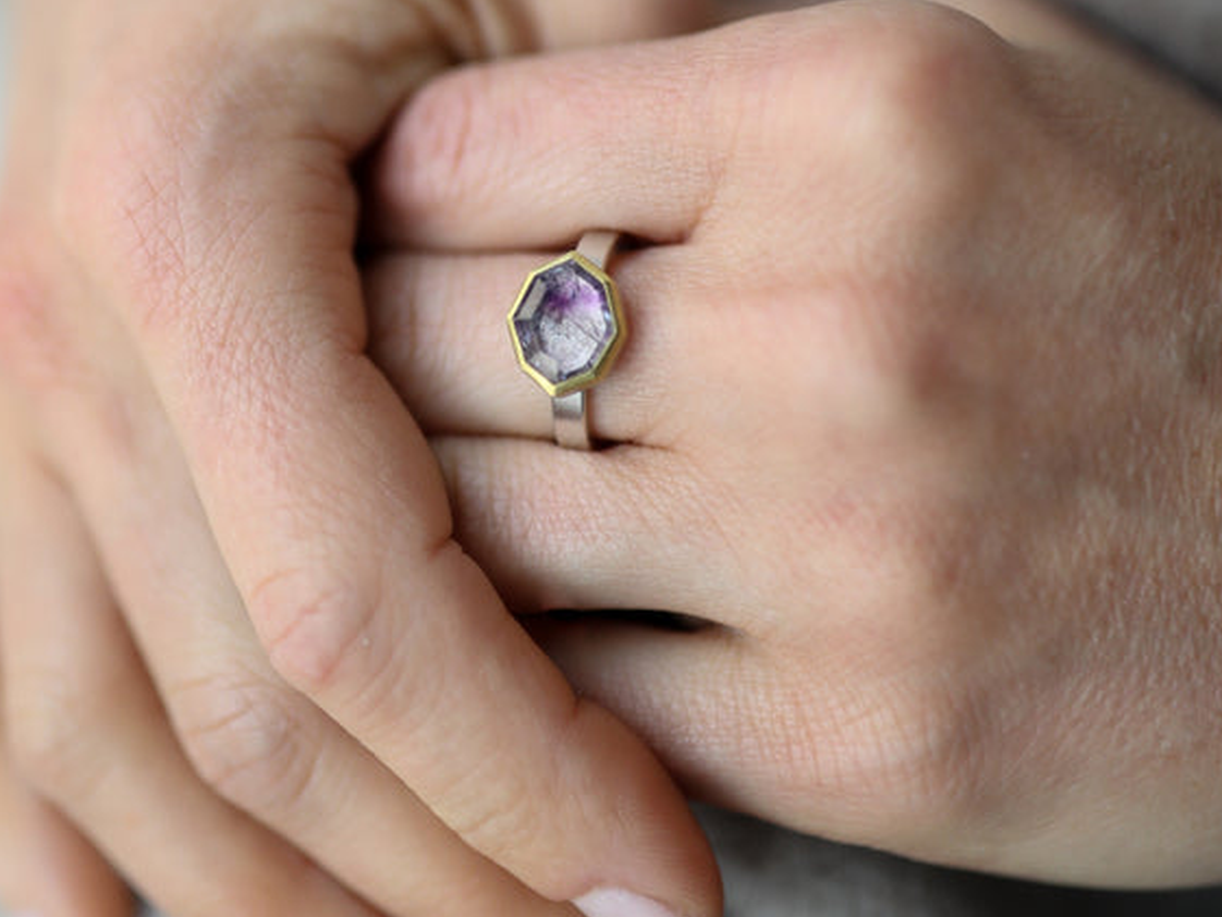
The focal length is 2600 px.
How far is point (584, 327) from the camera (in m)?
0.232
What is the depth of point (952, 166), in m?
0.220
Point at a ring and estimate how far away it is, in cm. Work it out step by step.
Pixel: (571, 332)
Endpoints: (558, 443), (582, 234)
Size in the image = √((582 − 558)² + (443 − 234)²) = 210 px
Actual size ≈ 1.9 cm
Depth = focal length × actual size / size in the image = 2600 × 1.9 / 210 = 23.5 cm
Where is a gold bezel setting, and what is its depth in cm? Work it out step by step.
Pixel: (608, 312)
Endpoints: (569, 393), (576, 251)
Size in the image = √((576 − 569)² + (393 − 251)²) = 142 px
Actual size ≈ 1.3 cm
Depth = focal length × actual size / size in the image = 2600 × 1.3 / 142 = 23.8 cm
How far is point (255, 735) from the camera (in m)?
0.241
